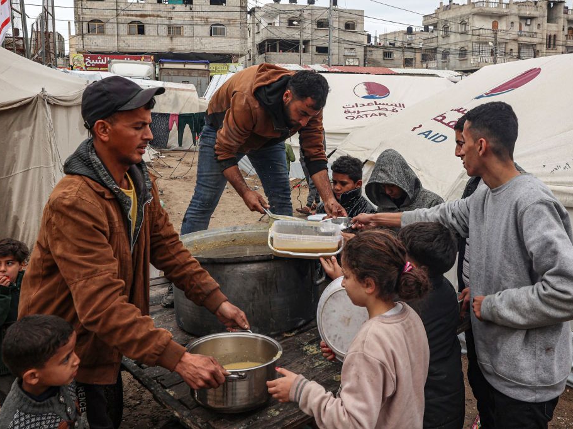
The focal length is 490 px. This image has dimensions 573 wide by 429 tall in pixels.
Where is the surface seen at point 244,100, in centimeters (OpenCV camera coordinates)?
(-29, -80, 344)

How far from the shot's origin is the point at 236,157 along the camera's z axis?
3780 mm

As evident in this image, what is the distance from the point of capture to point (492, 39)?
45819 mm

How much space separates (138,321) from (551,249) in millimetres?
1544

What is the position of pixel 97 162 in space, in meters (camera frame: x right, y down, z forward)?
(-0.71, -0.20, 1.85)

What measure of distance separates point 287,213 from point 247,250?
0.91 metres

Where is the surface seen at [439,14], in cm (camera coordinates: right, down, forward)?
(1621, -2112, 5156)

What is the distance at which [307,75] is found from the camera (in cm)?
321

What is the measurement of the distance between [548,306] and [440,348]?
498 millimetres

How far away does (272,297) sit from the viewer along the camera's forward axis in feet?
8.94

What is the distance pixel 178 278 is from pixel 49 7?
20890mm

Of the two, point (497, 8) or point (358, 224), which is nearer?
point (358, 224)

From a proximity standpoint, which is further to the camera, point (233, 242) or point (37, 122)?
point (37, 122)

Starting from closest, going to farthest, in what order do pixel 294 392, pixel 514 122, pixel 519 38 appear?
pixel 294 392 < pixel 514 122 < pixel 519 38

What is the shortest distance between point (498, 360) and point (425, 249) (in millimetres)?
553

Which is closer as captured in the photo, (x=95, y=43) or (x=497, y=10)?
(x=95, y=43)

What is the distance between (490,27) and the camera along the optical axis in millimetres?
47654

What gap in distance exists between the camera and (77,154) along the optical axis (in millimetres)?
1868

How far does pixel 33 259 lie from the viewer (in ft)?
6.14

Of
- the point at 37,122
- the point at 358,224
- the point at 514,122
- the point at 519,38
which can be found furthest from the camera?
the point at 519,38

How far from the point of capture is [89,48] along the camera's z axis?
37152 millimetres

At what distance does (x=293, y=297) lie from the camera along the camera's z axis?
280cm

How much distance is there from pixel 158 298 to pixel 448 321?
2.18 meters
